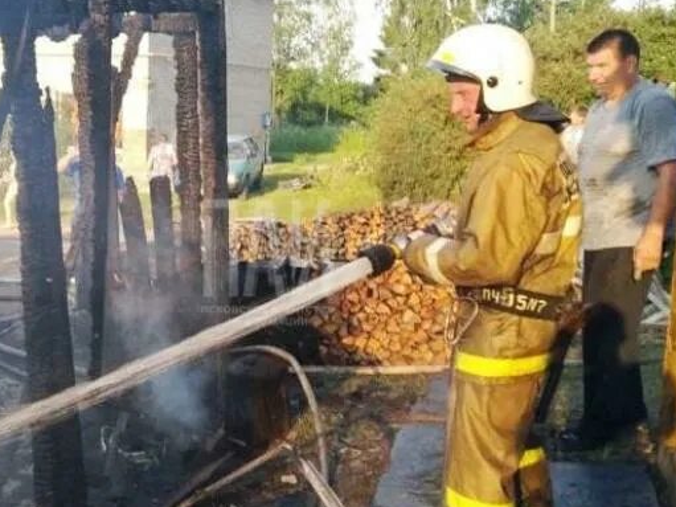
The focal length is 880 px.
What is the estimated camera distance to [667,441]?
485cm

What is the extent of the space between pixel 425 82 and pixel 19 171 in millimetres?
14345

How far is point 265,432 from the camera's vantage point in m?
5.07

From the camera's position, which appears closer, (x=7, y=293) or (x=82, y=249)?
(x=82, y=249)

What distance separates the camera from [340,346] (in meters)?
7.67

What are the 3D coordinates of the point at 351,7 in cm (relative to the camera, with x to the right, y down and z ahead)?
(71, -1398, 5026)

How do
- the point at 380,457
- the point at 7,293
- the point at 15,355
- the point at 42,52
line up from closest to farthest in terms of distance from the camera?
1. the point at 380,457
2. the point at 15,355
3. the point at 7,293
4. the point at 42,52

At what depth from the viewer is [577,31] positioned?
708 inches

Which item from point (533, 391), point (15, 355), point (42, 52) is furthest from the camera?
point (42, 52)

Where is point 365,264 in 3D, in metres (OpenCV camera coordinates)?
(0.12, 0.05, 3.95)

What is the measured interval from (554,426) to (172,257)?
2.85 meters

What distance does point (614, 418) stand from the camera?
5377 millimetres

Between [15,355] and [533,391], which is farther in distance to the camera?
[15,355]

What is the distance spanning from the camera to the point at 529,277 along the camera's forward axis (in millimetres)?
3689

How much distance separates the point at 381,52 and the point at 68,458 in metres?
37.0

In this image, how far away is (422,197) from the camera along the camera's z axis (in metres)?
16.7

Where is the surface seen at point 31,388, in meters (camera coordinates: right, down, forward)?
(-1.38, 0.61, 3.86)

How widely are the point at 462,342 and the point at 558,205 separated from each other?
68cm

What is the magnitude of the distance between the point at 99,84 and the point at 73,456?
6.58 ft

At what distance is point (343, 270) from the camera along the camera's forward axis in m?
3.89

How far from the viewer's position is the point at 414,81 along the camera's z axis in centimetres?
1803

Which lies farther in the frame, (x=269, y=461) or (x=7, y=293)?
(x=7, y=293)

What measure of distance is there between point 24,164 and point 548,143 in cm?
220
